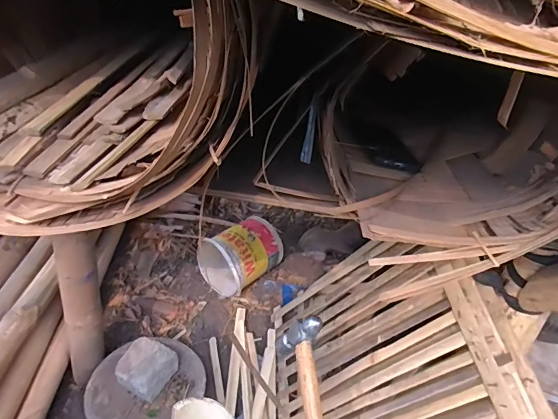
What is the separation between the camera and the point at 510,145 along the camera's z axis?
0.63 m

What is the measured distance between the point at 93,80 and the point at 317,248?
83.1 centimetres

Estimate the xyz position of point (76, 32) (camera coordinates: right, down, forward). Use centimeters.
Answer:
(-37.1, -32.3, 76.1)

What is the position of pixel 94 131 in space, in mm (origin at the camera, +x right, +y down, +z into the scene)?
(-252, -106, 569)

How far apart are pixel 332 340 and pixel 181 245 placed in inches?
24.57

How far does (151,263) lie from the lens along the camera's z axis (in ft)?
4.13

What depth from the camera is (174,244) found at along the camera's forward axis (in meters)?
1.34

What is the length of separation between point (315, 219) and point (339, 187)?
98.7 cm

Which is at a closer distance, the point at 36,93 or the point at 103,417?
the point at 36,93

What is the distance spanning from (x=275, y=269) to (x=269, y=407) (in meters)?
0.45

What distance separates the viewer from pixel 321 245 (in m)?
1.30

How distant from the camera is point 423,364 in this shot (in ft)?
2.43

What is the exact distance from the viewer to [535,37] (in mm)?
188

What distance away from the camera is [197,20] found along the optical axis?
292mm

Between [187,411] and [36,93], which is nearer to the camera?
[187,411]

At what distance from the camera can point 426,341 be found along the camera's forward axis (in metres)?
0.76

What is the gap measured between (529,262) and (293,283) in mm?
697

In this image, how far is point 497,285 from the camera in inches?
29.29

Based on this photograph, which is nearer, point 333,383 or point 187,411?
point 187,411

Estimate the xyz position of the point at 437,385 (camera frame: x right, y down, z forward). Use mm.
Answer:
(267, 296, 702)

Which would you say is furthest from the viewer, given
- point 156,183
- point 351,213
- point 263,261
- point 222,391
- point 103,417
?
point 263,261

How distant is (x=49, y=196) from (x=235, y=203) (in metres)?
1.09

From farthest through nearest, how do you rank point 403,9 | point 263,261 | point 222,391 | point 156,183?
point 263,261, point 222,391, point 156,183, point 403,9
